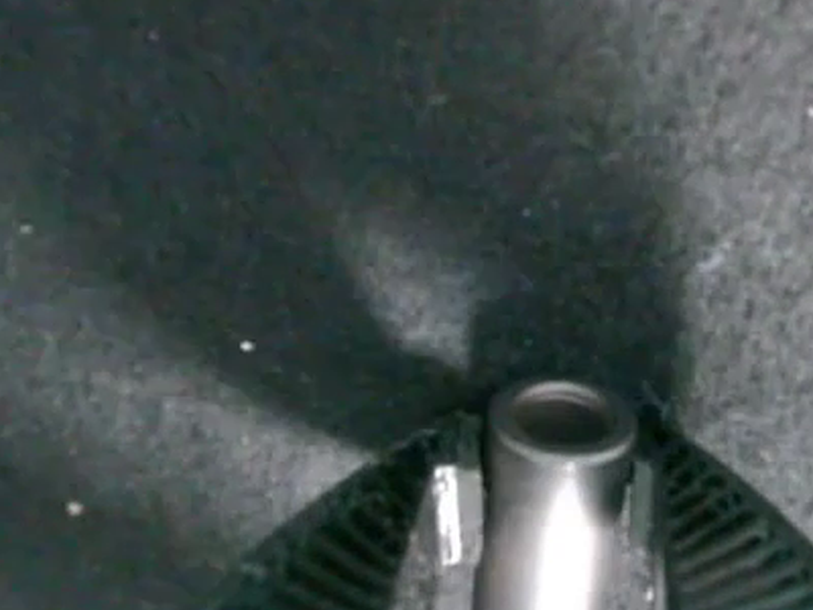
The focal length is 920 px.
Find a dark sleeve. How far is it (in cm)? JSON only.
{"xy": [551, 527], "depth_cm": 11.7}
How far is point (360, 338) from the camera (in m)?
0.13
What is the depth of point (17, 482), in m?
0.14
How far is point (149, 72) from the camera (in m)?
0.12
